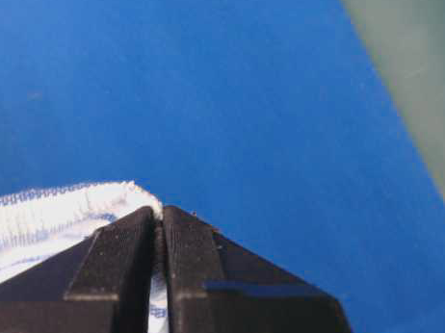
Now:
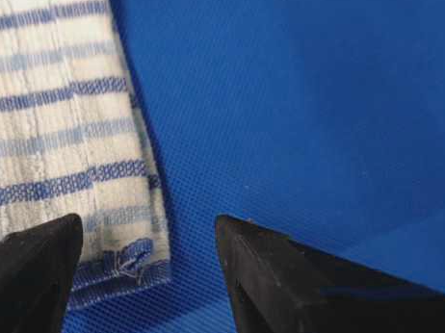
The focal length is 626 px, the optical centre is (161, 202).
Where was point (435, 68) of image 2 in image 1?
[395, 205]
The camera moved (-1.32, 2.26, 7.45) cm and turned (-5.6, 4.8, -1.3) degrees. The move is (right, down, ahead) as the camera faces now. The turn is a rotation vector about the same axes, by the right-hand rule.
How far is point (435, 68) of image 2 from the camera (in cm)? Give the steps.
Same point in image 1: (395, 205)
Lens distortion: small
Corrected for the turn = (395, 205) rotated by (5.6, -4.8, 1.3) degrees = (338, 149)
Parallax in x = 338 - 435 = -97 px
Pixels from centre = 338 - 161 = 177 px
Depth = (focal length · move right - pixels from centre · move ahead) / parallax = (626 · (-1.32) - 177 · 7.45) / (-97) = (-826.32 - 1318.65) / (-97) = -2144.97 / (-97) = 22.1 cm
